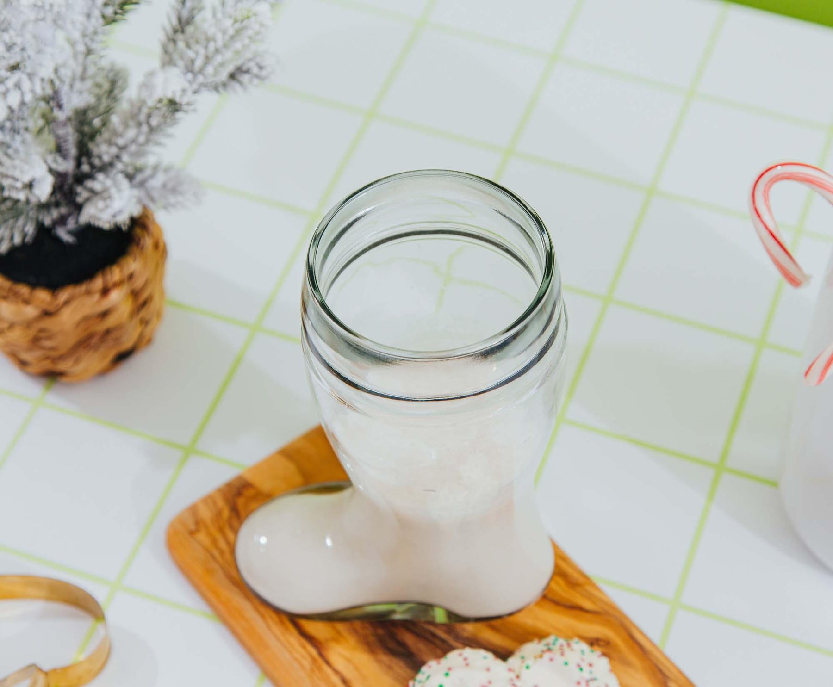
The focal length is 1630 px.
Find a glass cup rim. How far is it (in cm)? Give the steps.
Position in the image: (442, 353)
Edges: (310, 286), (555, 263)
Span in pixels = √((555 − 310)² + (286 − 263)²) = 246 px
Actual span ≈ 7.8 cm
Depth = focal length × actual span ÷ span in pixels = 1630 × 7.8 ÷ 246 = 51.7 cm
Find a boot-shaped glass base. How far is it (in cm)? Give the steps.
Position in the image: (391, 560)
Edges: (236, 549), (550, 567)
Span in pixels = √((550 − 236)² + (567 − 549)²) = 315 px
Actual span ≈ 12.2 cm
Depth = focal length × actual span ÷ span in pixels = 1630 × 12.2 ÷ 315 = 63.1 cm
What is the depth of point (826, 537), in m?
0.645
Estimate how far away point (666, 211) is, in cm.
77.2
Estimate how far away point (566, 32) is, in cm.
85.1
